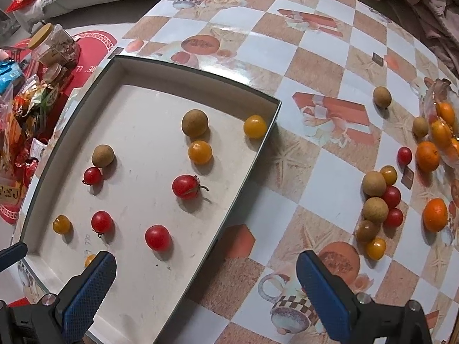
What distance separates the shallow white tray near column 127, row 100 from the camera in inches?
9.1
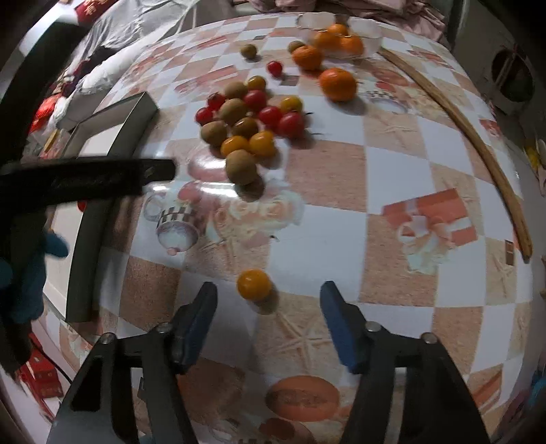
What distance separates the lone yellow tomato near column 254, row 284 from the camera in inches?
4.8
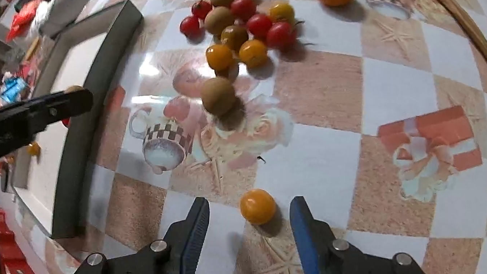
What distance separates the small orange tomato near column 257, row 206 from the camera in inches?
5.0
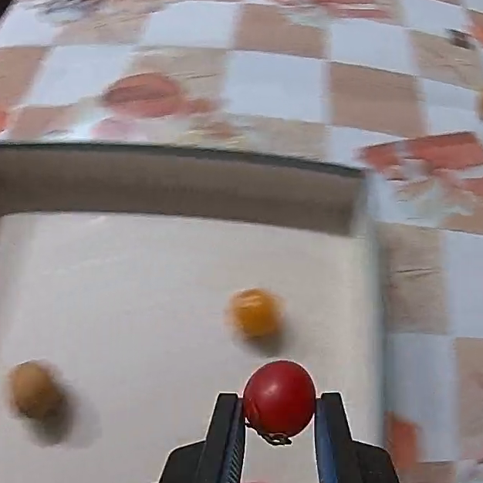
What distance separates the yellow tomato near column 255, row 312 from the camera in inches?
8.0
